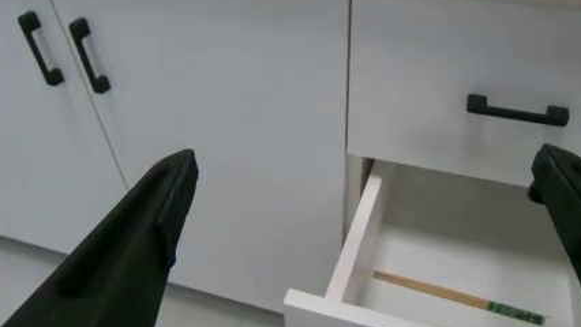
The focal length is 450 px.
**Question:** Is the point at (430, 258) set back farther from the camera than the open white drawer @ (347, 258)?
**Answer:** yes

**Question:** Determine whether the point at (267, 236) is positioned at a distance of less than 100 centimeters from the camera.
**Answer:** yes

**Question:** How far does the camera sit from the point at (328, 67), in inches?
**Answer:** approx. 20 inches

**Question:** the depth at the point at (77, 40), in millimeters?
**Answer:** approx. 601 millimeters

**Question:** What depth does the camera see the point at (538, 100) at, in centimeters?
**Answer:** approx. 45 centimeters

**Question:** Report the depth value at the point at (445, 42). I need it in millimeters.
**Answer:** approx. 453 millimeters

